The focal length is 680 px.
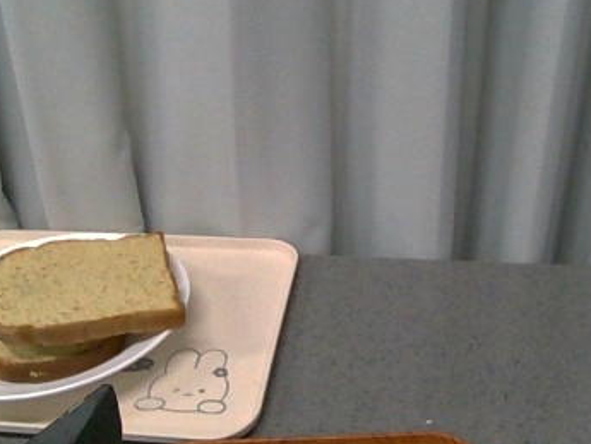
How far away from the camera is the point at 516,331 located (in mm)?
568

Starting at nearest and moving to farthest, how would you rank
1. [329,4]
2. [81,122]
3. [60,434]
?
[60,434] → [329,4] → [81,122]

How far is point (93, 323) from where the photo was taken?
0.48 meters

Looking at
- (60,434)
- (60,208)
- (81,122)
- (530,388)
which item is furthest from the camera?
(60,208)

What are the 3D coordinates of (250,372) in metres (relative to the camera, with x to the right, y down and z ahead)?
(-0.034, 0.117, 0.527)

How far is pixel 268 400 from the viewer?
507 millimetres

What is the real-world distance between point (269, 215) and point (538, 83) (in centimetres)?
27.5

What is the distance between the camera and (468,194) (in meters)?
0.66

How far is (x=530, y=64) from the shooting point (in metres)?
0.59

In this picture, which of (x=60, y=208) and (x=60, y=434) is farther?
(x=60, y=208)

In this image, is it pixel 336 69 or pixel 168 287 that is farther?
pixel 336 69

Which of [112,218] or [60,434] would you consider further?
[112,218]

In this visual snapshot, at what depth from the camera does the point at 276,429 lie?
47.9 centimetres

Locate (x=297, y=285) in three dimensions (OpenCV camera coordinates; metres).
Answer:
(0.002, 0.061, 0.651)

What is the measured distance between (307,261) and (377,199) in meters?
0.10

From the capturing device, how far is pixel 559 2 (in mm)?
559

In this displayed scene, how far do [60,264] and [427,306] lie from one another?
31.1 centimetres

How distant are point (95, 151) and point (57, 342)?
0.22 metres

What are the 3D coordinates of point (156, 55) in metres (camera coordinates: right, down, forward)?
(-0.120, -0.144, 0.608)

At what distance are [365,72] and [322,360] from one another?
252mm

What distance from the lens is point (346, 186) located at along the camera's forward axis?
0.66 meters

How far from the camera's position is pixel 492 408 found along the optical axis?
485 mm

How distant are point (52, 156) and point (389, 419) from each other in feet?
1.29
